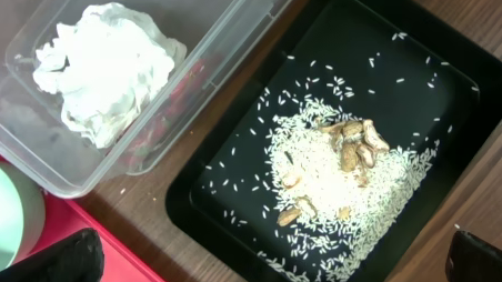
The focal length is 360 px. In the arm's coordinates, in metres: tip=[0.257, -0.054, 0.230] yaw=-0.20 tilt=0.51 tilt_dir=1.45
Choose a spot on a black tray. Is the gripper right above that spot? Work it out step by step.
Black tray: at (352, 17)
Where the gripper would land: (287, 174)
Gap right in the image ≈ 0.060 m
Gap up in the image ≈ 0.147 m
Image right, in the arm's axes = (cos(yaw), sin(yaw)) = (cos(-0.20), sin(-0.20)) = (0.980, -0.199)
Image up, in the arm's axes = (-sin(yaw), cos(yaw)) = (0.199, 0.980)
Move = gap right × image right + gap up × image up = 0.060 × (0.980, -0.199) + 0.147 × (0.199, 0.980) = (0.088, 0.132) m
Target = tip + move = (0.257, -0.054) + (0.088, 0.132) = (0.345, 0.078) m
Length of the move = √(0.088² + 0.132²) = 0.159 m
Lined up (within 0.02 m)? 0.159 ≥ 0.02, so no
